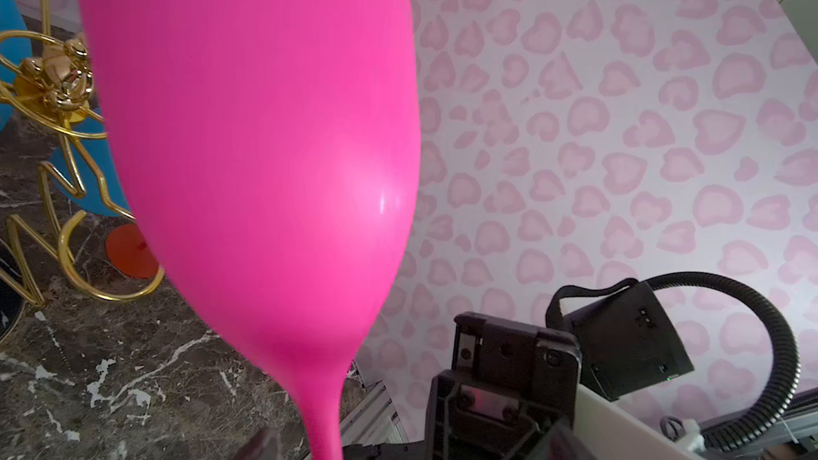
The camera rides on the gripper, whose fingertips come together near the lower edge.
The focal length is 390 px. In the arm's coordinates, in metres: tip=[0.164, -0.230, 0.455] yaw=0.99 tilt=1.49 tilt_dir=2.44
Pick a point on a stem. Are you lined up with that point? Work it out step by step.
Stem: at (319, 409)
Spot straight below the gripper: below the image
Error right in the image: about -0.008 m
Error up in the image: about 0.016 m
Image right, in the arm's axes = (cos(yaw), sin(yaw)) = (cos(0.99), sin(0.99)) = (0.549, 0.836)
Image up, in the arm's axes = (-sin(yaw), cos(yaw)) = (-0.836, 0.549)
Move = error right * image right + error up * image up = -0.008 * (0.549, 0.836) + 0.016 * (-0.836, 0.549) = (-0.018, 0.002) m
New position = tip + move = (0.164, -0.230) + (-0.018, 0.002) = (0.146, -0.228) m
Length of the move = sqrt((-0.018)^2 + 0.002^2) = 0.018 m
Lined up (within 0.02 m)? 0.018 < 0.02, so yes
